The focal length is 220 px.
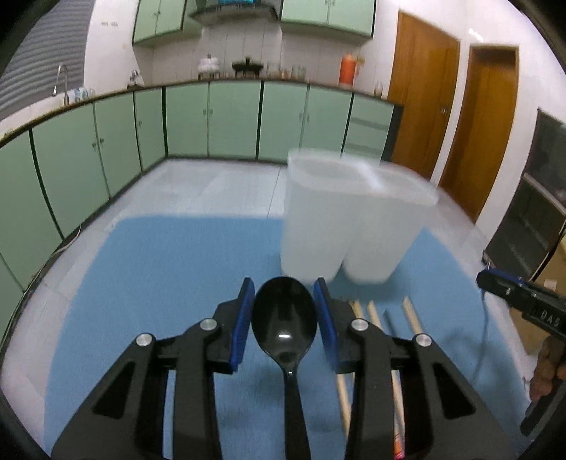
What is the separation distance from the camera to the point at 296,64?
1697 mm

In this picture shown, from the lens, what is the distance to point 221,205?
1.272 meters

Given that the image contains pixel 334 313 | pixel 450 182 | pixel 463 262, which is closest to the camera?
pixel 334 313

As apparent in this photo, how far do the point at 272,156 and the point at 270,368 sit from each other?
1860mm

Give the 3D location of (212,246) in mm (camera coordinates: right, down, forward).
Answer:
(-88, 18, 257)

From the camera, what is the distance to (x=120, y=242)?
23.8cm

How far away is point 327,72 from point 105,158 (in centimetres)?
208.9

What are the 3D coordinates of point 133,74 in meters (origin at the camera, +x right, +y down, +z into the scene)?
(-1.496, -1.565, 1.317)

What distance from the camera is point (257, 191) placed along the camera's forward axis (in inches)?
57.28

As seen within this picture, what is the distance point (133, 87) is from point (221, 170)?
109.0cm

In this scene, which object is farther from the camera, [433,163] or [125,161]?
[433,163]

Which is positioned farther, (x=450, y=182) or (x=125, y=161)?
(x=450, y=182)

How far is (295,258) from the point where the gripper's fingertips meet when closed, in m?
0.077

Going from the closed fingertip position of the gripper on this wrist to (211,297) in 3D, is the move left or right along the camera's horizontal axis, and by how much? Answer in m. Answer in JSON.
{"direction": "left", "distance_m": 0.071}

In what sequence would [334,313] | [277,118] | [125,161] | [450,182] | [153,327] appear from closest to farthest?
[334,313]
[153,327]
[125,161]
[277,118]
[450,182]

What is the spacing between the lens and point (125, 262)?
21.3 cm

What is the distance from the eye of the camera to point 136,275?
20.2 centimetres

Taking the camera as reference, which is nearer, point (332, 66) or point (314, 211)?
point (314, 211)

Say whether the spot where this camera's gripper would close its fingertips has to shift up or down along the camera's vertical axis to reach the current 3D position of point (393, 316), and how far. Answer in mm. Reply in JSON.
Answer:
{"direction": "down", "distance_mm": 56}

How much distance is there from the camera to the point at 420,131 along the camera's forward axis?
197.3 centimetres

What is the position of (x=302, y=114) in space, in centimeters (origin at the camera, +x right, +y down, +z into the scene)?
(15.0, -95.3, 158.5)

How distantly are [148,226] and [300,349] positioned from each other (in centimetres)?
28.3

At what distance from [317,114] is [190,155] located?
4.021 ft

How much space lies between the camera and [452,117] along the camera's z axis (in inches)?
67.92

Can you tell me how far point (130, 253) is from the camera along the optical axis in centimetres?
22.6

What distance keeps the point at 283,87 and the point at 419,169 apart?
6.298ft

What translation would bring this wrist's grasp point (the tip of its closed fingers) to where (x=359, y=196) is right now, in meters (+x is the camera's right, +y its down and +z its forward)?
(0.059, -0.062, 0.028)
